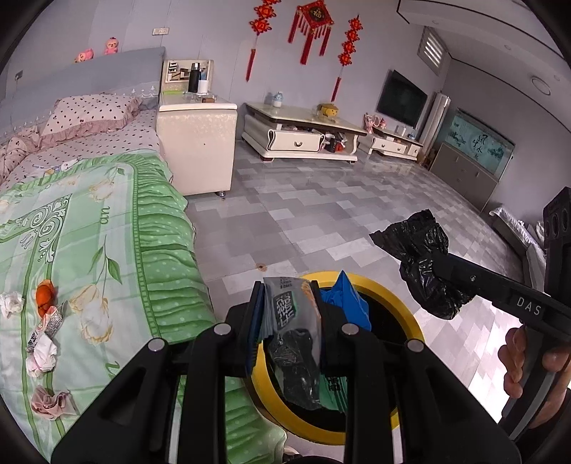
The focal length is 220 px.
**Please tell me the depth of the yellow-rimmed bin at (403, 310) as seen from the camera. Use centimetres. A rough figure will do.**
32 cm

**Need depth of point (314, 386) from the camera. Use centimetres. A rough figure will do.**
8 cm

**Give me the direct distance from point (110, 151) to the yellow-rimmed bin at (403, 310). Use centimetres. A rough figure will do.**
121 cm

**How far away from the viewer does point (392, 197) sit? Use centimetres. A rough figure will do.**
209 cm

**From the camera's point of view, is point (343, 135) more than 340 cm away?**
No

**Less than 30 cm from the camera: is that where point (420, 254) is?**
Yes

